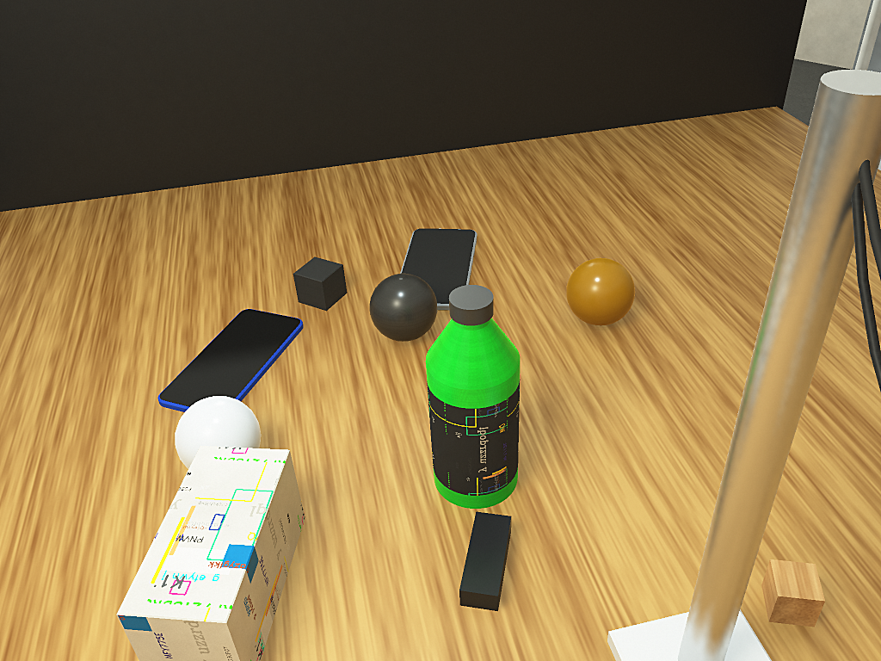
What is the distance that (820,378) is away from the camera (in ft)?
2.308

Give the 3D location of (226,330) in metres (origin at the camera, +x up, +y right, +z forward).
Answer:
(0.000, -0.217, 0.791)

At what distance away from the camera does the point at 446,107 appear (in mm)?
1102

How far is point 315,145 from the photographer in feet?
3.579

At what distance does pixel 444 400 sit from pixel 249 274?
425 millimetres

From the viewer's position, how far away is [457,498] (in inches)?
23.57

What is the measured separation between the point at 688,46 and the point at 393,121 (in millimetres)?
444

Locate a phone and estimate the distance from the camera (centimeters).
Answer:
(233,359), 75.1 centimeters

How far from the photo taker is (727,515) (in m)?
0.384

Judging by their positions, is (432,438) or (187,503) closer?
(187,503)

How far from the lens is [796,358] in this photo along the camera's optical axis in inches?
12.52

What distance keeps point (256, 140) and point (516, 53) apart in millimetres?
378

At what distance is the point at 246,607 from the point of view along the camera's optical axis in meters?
0.477

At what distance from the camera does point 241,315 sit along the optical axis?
0.810m

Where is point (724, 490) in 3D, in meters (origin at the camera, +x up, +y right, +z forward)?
(-0.078, 0.139, 0.380)

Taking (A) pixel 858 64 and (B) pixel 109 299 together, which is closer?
(B) pixel 109 299

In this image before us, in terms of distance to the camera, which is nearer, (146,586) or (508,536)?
(146,586)

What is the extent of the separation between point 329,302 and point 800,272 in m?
0.585
